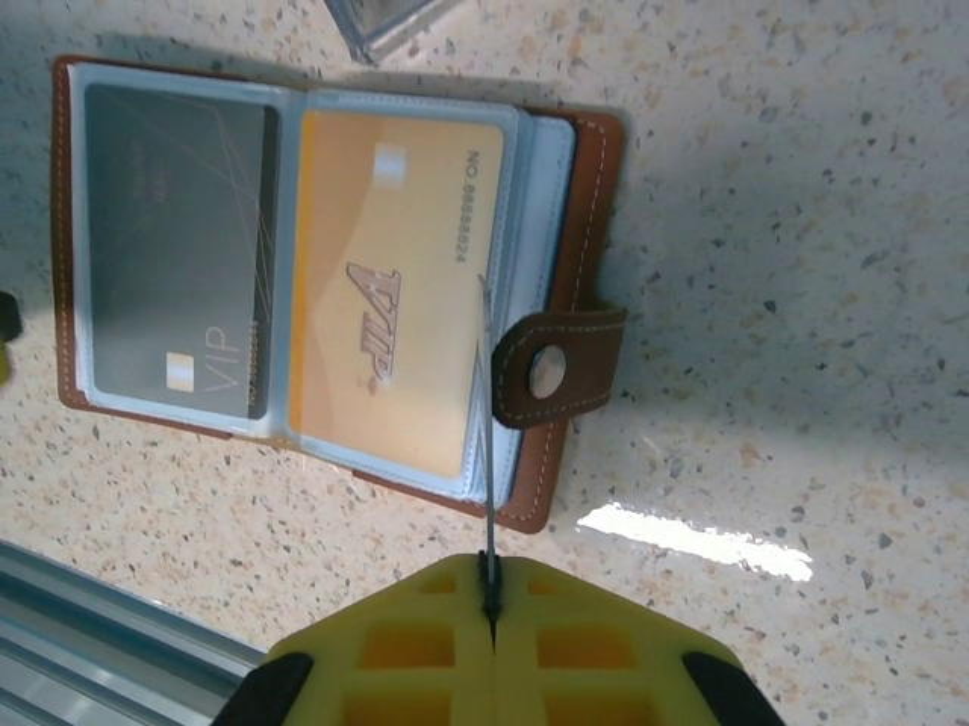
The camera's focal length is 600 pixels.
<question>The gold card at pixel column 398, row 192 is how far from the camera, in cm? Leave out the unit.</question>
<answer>14.1</answer>
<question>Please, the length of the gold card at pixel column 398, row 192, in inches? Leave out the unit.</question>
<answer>3.3</answer>
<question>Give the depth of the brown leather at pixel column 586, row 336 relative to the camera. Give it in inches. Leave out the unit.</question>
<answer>4.8</answer>
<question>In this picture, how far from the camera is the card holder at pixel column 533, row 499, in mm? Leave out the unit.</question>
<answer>152</answer>
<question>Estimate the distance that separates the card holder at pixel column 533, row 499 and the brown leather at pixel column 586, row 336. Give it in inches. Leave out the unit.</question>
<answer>2.0</answer>
